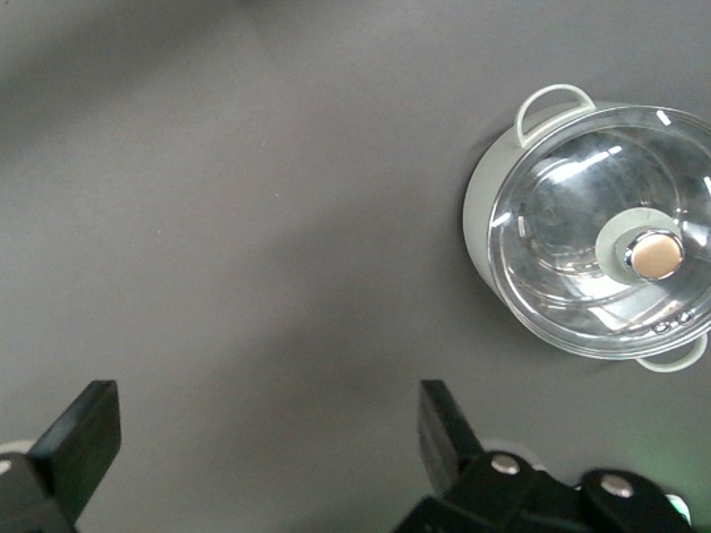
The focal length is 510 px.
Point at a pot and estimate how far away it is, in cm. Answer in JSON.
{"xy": [586, 217], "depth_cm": 57.1}
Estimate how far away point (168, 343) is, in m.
0.695
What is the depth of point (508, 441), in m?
0.662
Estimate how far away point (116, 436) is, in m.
0.157
